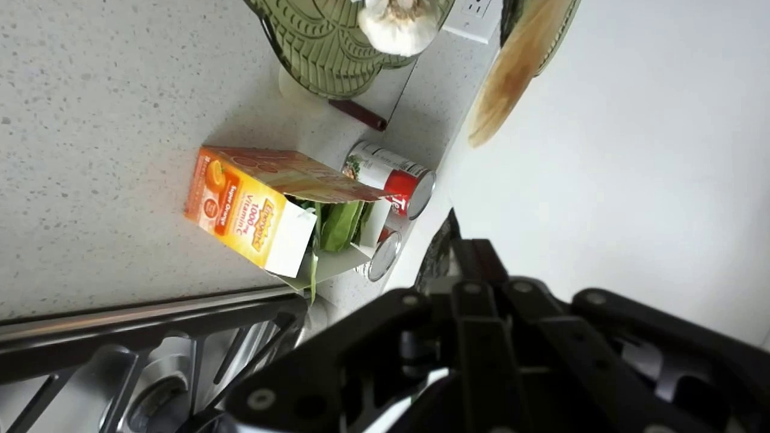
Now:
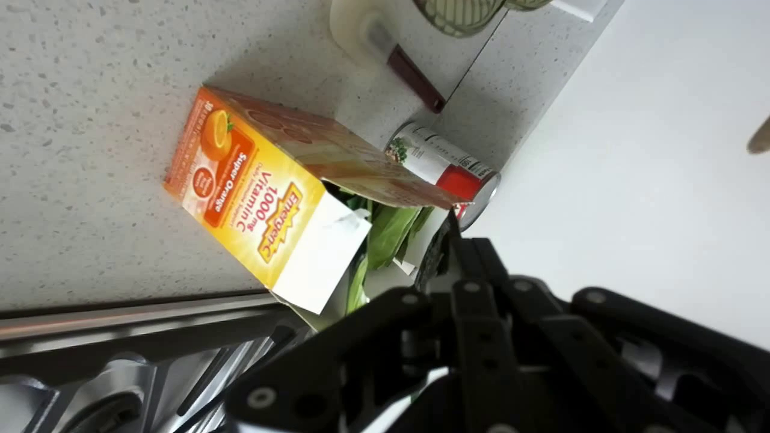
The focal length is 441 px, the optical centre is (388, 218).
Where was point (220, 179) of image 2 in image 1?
[221, 204]
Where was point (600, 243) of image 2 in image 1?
[523, 212]
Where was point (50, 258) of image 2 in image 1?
[120, 270]
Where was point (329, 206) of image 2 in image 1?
[290, 209]
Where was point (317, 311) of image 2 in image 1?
[294, 276]
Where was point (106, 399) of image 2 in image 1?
[159, 382]
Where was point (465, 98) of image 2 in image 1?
[402, 116]
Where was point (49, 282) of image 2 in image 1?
[120, 288]
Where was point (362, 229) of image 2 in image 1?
[311, 220]
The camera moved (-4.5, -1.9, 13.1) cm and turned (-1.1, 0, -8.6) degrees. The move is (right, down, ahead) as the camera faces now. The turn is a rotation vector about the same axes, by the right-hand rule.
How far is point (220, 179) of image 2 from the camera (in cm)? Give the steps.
Match in image 1: (221, 204)
Lens distortion: small
Corrected for the turn = (221, 204) rotated by (1.1, 0, 8.6) degrees = (225, 171)
Parallax in y = 171 - 179 = -8 px, too small to triangulate
Depth by eye ~ 24.0 cm
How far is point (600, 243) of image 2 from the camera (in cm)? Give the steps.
Match in image 1: (523, 212)
Lens distortion: small
Corrected for the turn = (523, 212) rotated by (1.1, 0, 8.6) degrees = (523, 224)
Parallax in x = 523 - 600 = -77 px
Pixels from centre = 523 - 388 = 135 px
Depth = (focal length * move right - pixels from centre * move ahead) / parallax = (441 * (-4.5) - 135 * 13.1) / (-77) = (-1984.5 - 1768.5) / (-77) = -3753 / (-77) = 48.7 cm
